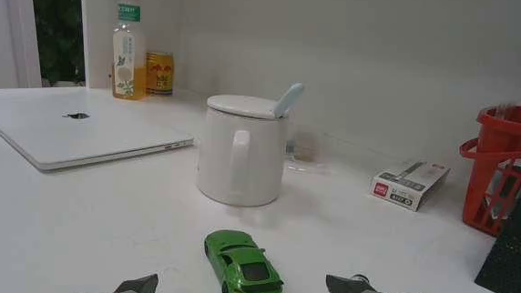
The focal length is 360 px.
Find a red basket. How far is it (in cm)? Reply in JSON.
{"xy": [495, 176], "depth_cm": 34.4}
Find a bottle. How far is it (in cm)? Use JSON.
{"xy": [129, 67], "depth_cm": 69.4}
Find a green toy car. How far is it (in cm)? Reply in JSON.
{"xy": [250, 281], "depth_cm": 22.4}
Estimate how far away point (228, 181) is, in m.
0.348
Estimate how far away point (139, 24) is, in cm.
68.4
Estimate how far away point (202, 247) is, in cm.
29.1
